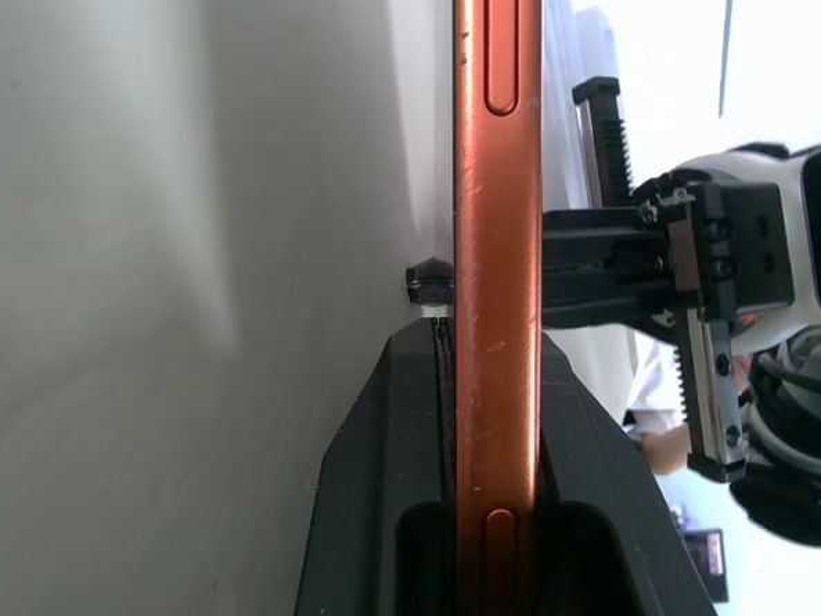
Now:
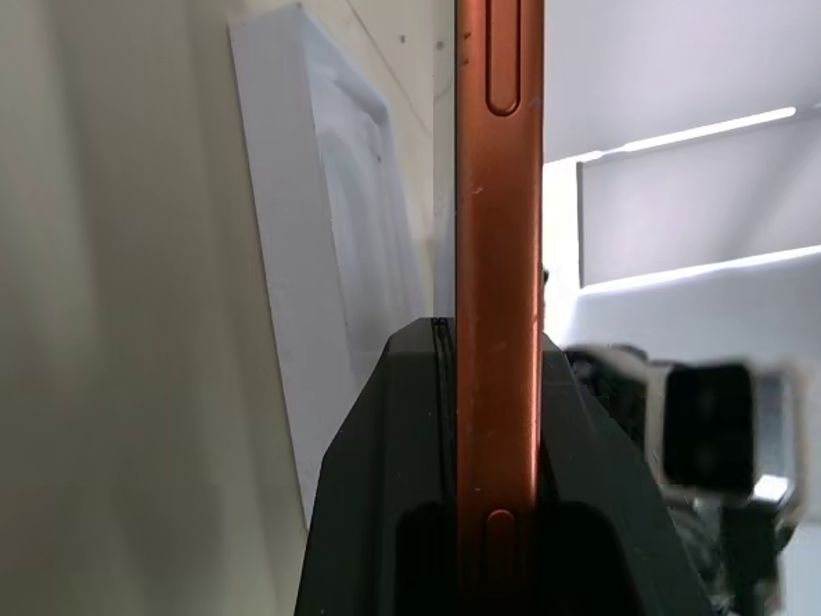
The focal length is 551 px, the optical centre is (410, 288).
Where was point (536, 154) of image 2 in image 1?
on the gripper
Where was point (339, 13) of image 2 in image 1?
out of view
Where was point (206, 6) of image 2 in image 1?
out of view
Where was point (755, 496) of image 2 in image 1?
out of view
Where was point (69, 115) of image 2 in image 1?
out of view
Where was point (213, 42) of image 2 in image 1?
out of view
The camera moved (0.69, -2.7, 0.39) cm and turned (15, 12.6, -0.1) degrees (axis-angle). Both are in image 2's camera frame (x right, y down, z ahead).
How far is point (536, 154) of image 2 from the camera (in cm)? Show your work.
Match in image 1: it moves with the camera, so can't triangulate
Estimated depth ≈ 6.1 cm
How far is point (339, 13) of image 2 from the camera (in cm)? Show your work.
Match in image 1: out of view, so can't triangulate
Estimated depth ≈ 26.6 cm
